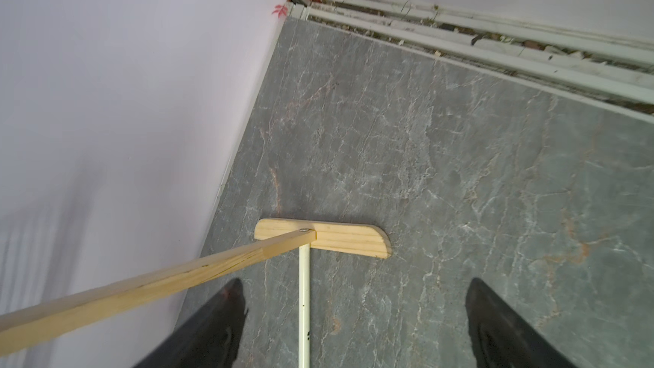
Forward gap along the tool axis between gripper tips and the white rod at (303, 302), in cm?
13.6 cm more.
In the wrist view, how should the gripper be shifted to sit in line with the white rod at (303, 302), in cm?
Needs 6.2 cm left and 20.4 cm down to point at the white rod at (303, 302).
